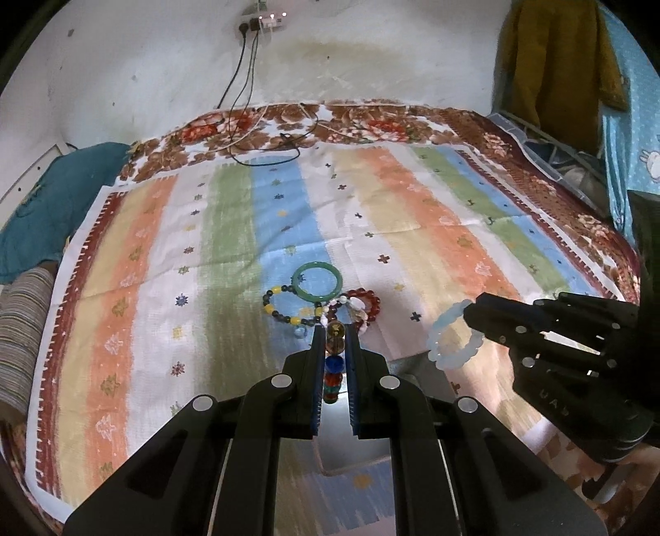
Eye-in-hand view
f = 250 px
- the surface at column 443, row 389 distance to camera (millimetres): 224
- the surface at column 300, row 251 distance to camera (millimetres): 420
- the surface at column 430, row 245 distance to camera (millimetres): 445
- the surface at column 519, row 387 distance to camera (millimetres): 87
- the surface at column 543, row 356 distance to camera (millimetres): 91
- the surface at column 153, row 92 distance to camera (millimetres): 583
